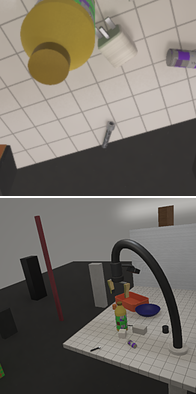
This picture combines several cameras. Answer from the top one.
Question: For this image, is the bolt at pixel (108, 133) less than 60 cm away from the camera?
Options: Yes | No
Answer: Yes

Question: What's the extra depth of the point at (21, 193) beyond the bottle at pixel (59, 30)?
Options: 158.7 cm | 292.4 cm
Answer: 158.7 cm

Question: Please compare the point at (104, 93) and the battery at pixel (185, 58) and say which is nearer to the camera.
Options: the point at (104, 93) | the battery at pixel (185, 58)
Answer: the battery at pixel (185, 58)

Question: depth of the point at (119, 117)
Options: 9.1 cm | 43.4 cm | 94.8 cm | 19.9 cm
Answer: 43.4 cm

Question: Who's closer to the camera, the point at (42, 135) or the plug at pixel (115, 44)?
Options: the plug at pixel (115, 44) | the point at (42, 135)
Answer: the plug at pixel (115, 44)

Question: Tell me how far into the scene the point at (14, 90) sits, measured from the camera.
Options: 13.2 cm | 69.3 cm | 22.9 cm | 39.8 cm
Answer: 39.8 cm

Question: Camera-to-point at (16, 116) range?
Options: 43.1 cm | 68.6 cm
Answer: 43.1 cm

